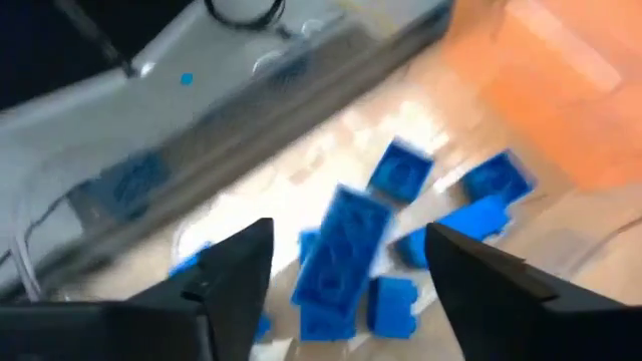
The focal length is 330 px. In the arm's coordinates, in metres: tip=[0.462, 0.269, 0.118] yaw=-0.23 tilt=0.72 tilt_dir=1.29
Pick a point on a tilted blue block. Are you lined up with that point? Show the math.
Tilted blue block: pixel (343, 255)
Where the gripper would land if lowered straight down: (336, 268)
Offset right in the picture ≈ 0.004 m
Offset up in the picture ≈ 0.007 m
Picture right, in the arm's axes = (cos(yaw), sin(yaw)) = (cos(-0.23), sin(-0.23)) = (0.974, -0.228)
Picture up, in the arm's axes = (-sin(yaw), cos(yaw)) = (0.228, 0.974)
Move = offset right × picture right + offset up × picture up = 0.004 × (0.974, -0.228) + 0.007 × (0.228, 0.974) = (0.005, 0.006) m
New position = tip + move = (0.462, 0.269) + (0.005, 0.006) = (0.467, 0.275) m
Distance to move = √(0.005² + 0.006²) = 0.008 m
Lined up (within 0.02 m)? 0.008 < 0.02, so yes
